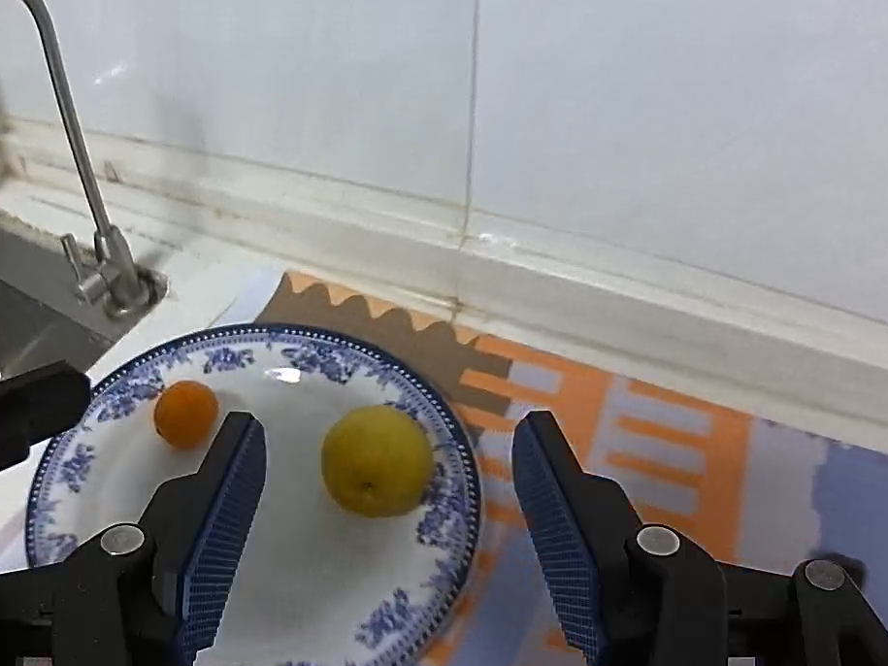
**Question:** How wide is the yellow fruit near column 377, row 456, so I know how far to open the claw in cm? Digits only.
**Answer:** 4.8

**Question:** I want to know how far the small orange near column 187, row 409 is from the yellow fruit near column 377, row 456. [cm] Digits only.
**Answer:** 10.4

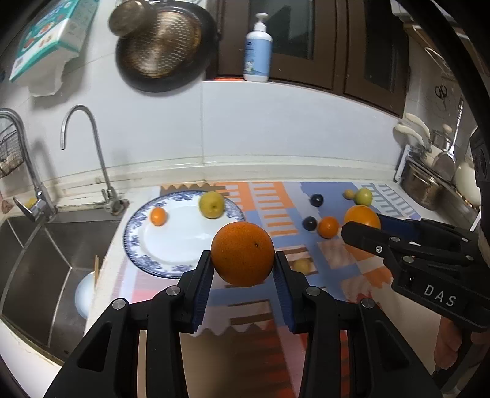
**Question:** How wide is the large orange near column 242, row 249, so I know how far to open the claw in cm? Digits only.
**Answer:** 3.7

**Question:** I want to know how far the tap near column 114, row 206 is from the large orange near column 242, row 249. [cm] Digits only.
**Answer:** 40.4

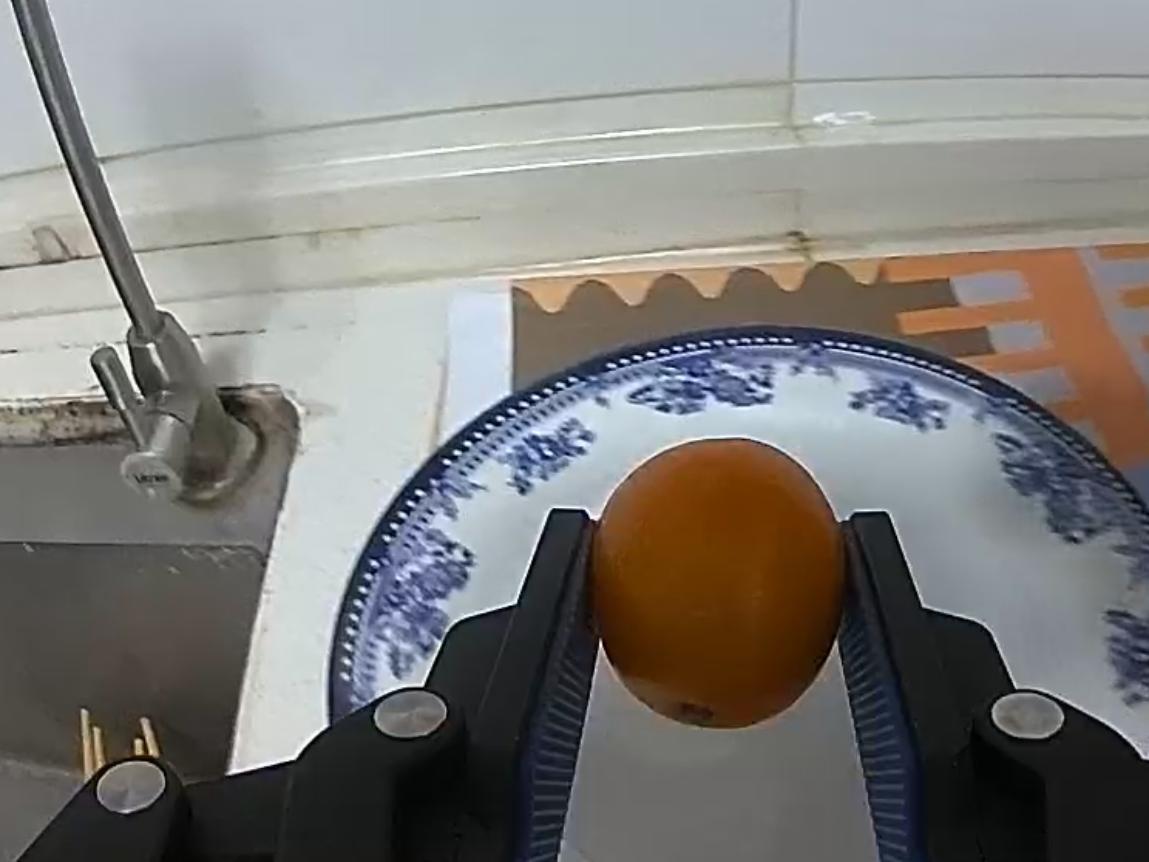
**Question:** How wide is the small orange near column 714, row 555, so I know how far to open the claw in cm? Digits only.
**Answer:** 3.0

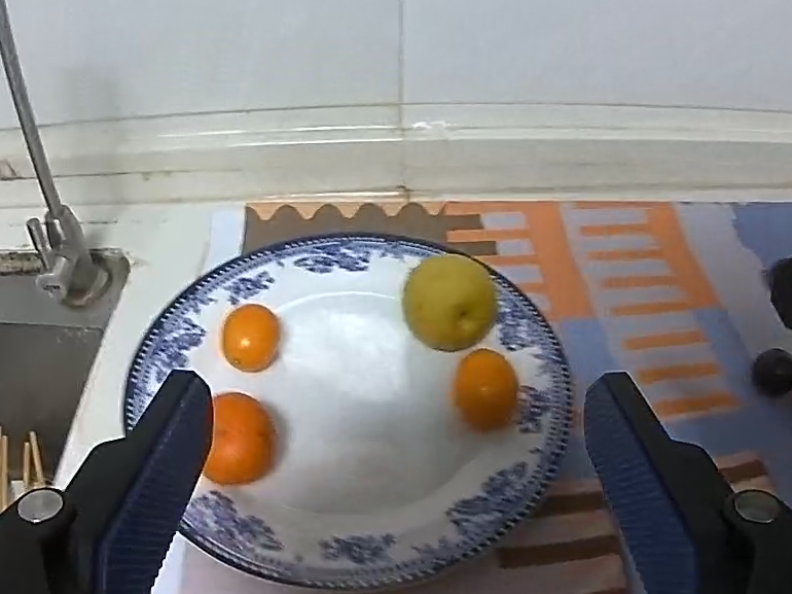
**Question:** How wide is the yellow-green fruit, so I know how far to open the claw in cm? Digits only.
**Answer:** 4.7

